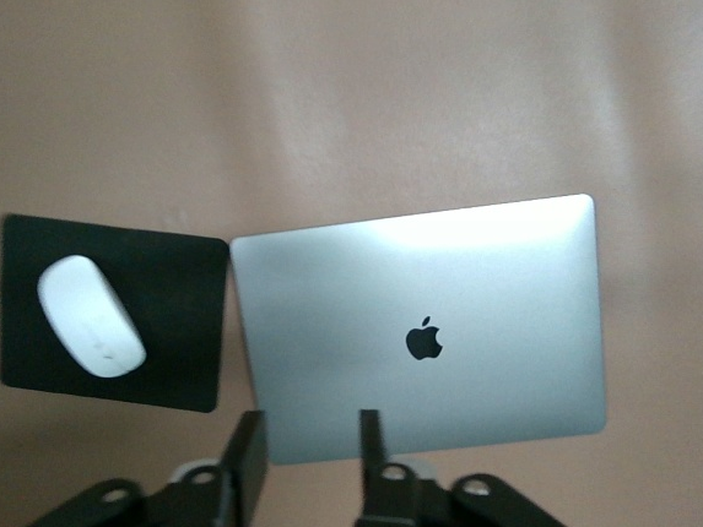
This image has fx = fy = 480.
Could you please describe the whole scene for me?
A silver laptop with a dark apple logo lies on a plain tan surface, and to its left a white mouse rests on a black mouse pad. Two black gripper fingers reach in from the bottom edge of the view. Soft light reflects off the laptop and the surface, and the rest of the area is clear.
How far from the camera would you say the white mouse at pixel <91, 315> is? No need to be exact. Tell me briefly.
I'd estimate 16 in.
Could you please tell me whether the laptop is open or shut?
The laptop is shut.
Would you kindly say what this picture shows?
The picture shows a silver laptop with a dark apple logo beside a white mouse on a black mouse pad, with black gripper fingers at the bottom edge.
